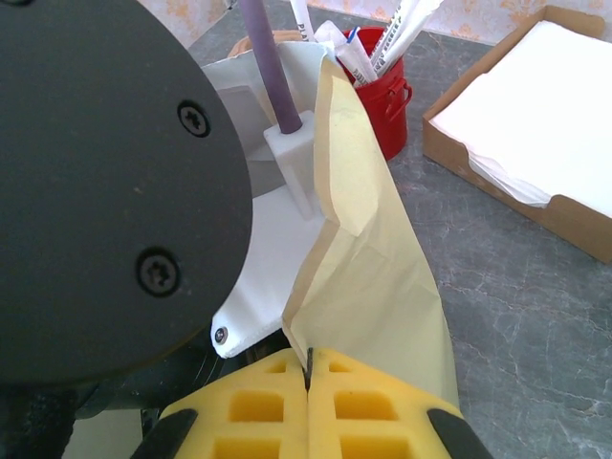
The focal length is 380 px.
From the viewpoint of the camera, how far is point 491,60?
40.8 cm

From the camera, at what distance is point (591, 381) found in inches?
11.11

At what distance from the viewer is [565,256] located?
1.086 feet

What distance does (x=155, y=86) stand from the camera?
0.055m

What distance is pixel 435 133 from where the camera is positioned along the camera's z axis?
37.9cm

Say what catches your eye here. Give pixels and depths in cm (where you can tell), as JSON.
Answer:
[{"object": "red cup", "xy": [387, 110], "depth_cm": 36.8}, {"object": "purple cable", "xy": [268, 67]}, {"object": "grey bench", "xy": [515, 316], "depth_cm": 31.9}]

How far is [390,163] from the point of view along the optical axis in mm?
433

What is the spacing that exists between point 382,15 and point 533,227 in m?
0.418

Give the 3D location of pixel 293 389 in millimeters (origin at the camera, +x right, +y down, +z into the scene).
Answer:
(-3, 31, 71)

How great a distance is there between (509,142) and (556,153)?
0.040 m

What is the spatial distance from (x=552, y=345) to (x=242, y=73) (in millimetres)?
318

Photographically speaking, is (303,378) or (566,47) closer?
(303,378)

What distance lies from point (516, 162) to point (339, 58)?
19.3 cm

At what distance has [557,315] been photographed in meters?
0.310

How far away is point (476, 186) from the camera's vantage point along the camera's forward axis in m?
0.386

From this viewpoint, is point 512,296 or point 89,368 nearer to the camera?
point 89,368

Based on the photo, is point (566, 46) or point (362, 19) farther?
point (362, 19)

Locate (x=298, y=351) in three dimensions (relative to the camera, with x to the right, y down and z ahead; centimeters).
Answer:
(-0.3, 2.9, 8.5)
